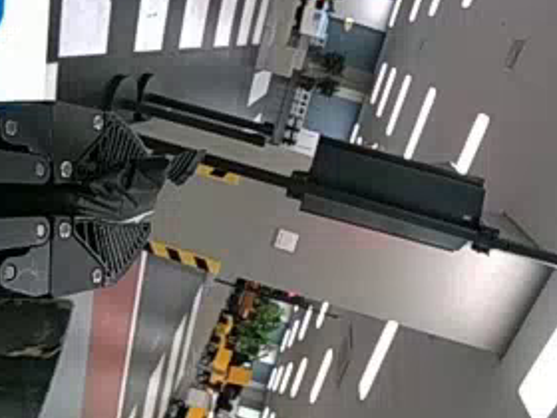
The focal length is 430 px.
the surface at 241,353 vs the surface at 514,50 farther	The surface at 241,353.
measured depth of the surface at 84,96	2.03 m.
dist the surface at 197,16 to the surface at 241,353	7.37 m.
